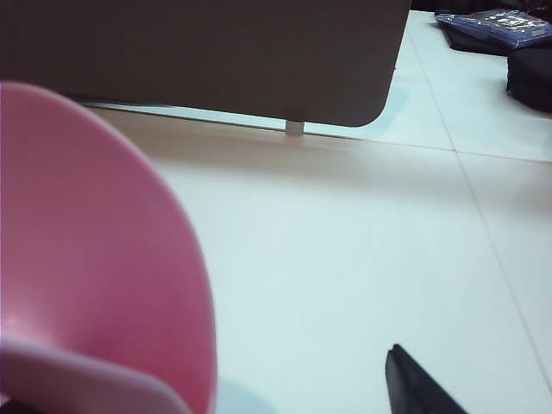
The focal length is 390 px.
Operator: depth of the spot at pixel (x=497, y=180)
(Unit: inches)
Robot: 17.6 in
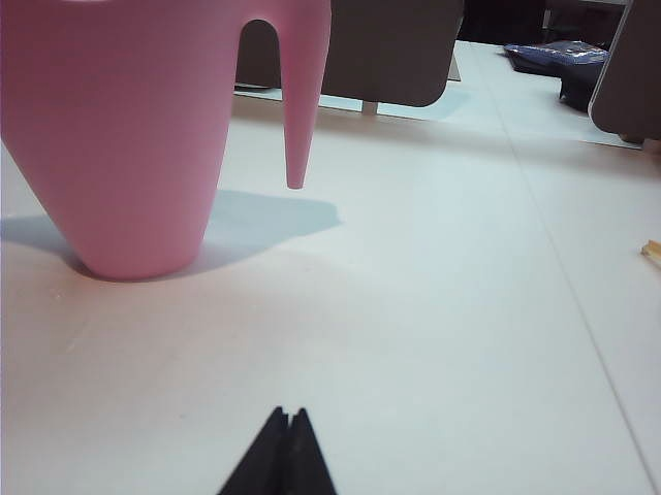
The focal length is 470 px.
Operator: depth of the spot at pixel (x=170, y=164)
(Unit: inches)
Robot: 11.3 in
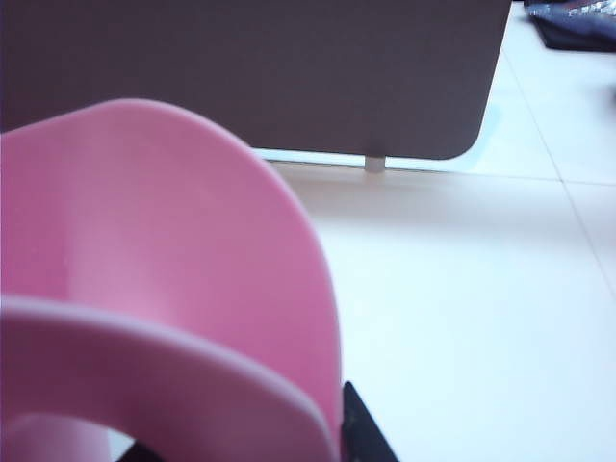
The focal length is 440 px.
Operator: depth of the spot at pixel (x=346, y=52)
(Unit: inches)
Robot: 16.2 in
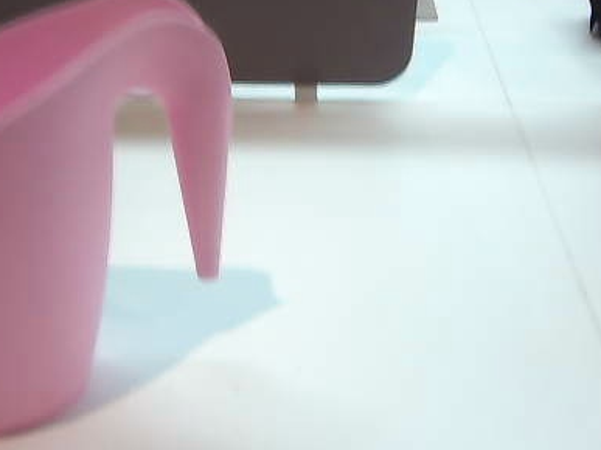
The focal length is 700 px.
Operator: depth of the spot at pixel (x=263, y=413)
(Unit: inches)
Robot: 15.1 in
